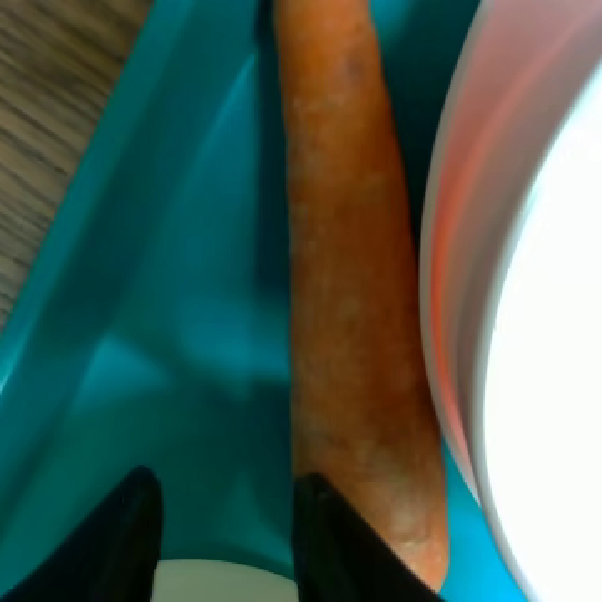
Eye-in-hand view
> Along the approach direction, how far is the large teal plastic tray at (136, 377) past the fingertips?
The large teal plastic tray at (136, 377): 2.5 centimeters.
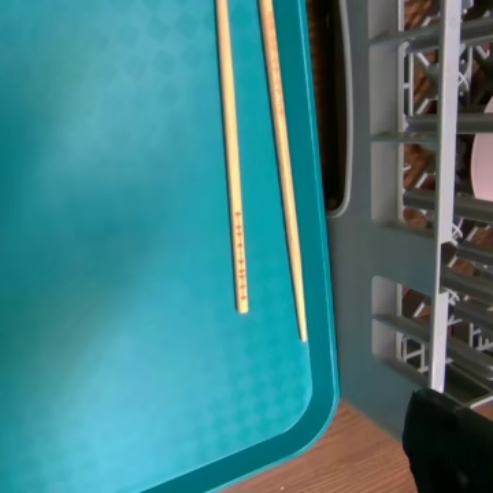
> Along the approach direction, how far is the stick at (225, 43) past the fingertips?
The stick at (225, 43): 22.0 centimeters.
